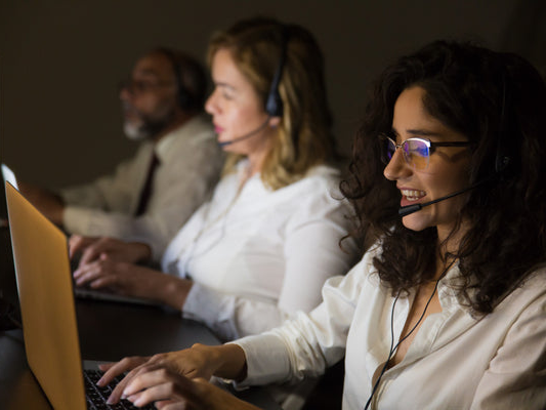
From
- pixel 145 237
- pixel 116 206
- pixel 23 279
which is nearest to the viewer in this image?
pixel 23 279

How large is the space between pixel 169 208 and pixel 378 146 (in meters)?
1.23

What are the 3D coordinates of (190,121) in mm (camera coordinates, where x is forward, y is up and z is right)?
(2706, 357, -355)

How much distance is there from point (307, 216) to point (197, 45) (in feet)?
6.59

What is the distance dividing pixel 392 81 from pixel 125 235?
1.35 m

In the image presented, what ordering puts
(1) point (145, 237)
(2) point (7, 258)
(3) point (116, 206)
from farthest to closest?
(3) point (116, 206), (1) point (145, 237), (2) point (7, 258)

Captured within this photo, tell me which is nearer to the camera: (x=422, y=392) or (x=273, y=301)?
(x=422, y=392)

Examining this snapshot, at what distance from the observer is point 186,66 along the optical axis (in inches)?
111

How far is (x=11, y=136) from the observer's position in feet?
11.0

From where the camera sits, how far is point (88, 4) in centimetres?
328

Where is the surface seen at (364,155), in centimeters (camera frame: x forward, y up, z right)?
(125, 10, 18)

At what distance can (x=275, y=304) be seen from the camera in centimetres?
157

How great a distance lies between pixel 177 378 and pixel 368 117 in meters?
0.62

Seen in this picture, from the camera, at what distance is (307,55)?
1.75 metres

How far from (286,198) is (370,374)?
67cm

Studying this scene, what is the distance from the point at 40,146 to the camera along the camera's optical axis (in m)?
3.40

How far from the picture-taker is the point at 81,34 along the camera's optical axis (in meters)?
3.31

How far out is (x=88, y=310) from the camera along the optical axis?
1.46 meters

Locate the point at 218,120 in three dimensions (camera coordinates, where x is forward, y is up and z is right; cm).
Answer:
(186, 25, -16)

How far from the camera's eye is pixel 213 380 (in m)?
1.13

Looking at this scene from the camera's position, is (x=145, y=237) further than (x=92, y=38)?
No

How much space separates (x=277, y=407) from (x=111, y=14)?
2.73 meters

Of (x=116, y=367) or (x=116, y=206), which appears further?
(x=116, y=206)
